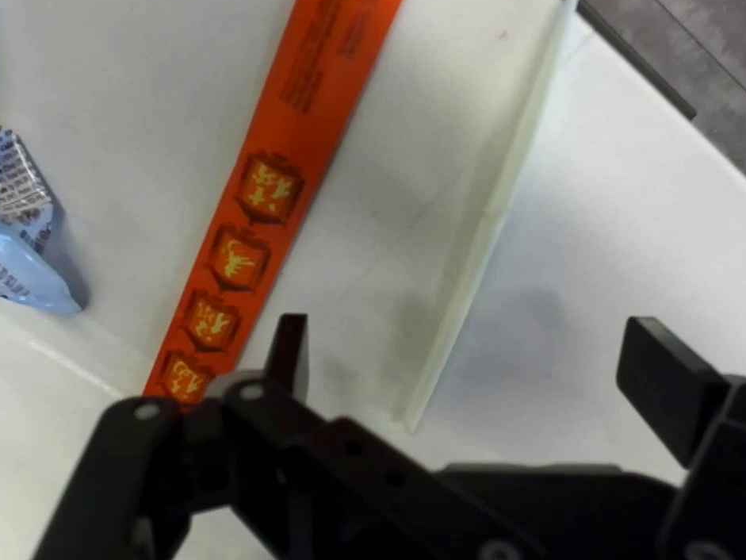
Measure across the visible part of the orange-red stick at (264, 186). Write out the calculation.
True span ≈ 2.8 cm
Opposite edges: (231, 172), (308, 205)
Apparent span = √((308 - 231)² + (205 - 172)²) = 84 px
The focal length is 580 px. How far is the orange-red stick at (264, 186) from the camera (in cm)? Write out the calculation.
Distance = focal length · true span / apparent span = 580 · 2.8 / 84 = 19.3 cm
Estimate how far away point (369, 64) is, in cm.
17.3
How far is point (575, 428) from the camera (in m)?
0.205
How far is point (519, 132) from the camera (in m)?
0.174
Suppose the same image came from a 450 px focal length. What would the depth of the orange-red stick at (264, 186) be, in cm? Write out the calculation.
Distance = focal length · true span / apparent span = 450 · 2.8 / 84 = 15.0 cm
